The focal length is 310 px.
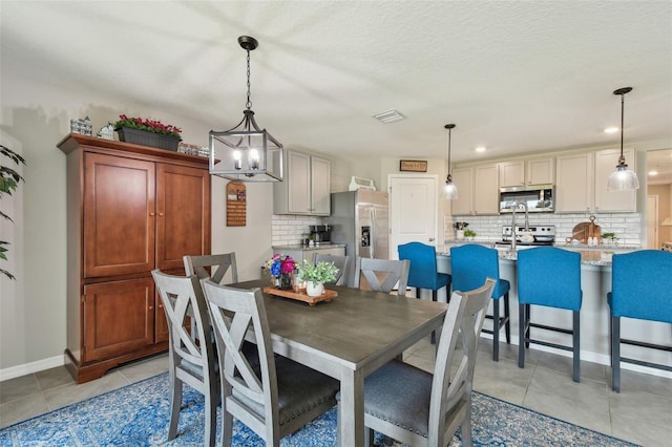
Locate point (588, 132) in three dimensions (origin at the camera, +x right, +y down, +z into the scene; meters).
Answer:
(3.21, -1.15, 3.97)

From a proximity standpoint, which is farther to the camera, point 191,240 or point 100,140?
point 191,240

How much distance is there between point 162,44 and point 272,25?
0.79 meters

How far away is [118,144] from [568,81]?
3693 mm

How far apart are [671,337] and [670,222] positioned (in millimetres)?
6516

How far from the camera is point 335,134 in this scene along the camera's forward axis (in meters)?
4.14

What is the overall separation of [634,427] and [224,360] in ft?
7.77

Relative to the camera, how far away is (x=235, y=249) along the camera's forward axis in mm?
3957

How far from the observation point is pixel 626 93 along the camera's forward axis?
2803 mm

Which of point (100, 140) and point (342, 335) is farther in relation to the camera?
point (100, 140)

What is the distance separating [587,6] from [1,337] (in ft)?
14.8

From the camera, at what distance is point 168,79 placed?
99.4 inches

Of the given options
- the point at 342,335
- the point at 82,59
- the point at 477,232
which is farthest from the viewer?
the point at 477,232

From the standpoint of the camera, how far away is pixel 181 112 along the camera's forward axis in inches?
129

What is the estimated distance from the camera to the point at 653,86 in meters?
2.67

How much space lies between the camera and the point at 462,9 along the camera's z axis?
5.66 ft

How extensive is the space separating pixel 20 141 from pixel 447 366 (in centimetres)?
342

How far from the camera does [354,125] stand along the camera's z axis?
12.3 ft

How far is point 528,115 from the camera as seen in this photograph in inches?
134

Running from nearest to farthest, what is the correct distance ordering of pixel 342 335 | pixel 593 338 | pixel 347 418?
pixel 347 418 → pixel 342 335 → pixel 593 338

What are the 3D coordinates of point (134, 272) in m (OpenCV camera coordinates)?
(-1.69, 0.41, 2.62)

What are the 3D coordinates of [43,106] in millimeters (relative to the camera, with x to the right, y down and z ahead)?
(-2424, -971, 2592)

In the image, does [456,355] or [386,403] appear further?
[456,355]
